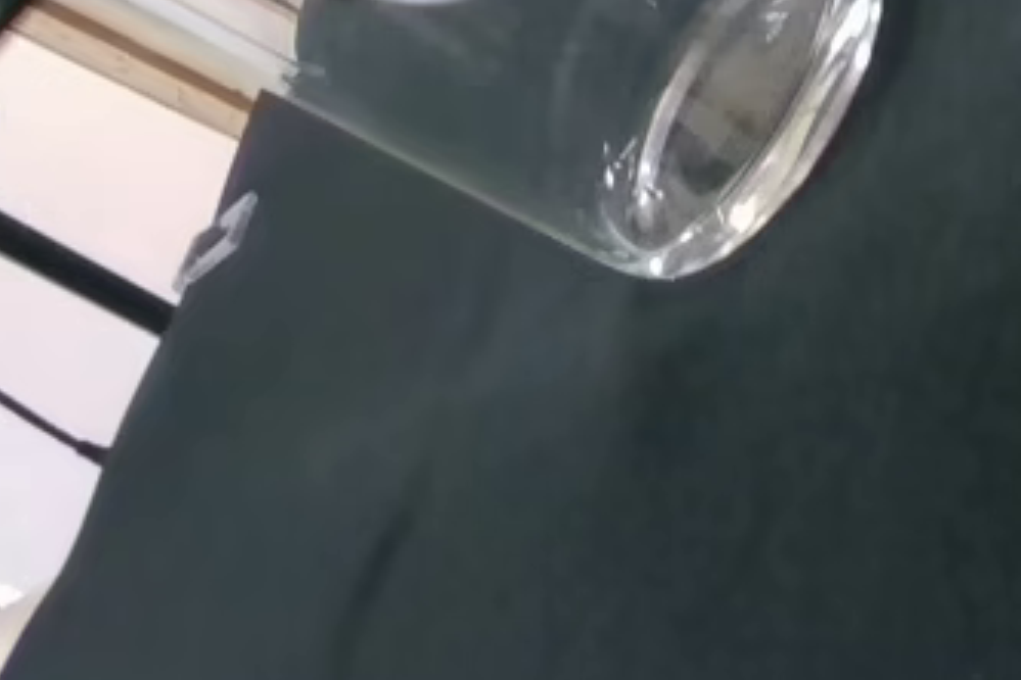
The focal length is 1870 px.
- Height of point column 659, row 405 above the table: 0.0 inches
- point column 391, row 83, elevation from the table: 1.9 inches
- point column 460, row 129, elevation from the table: 1.4 inches
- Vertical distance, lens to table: 4.2 inches
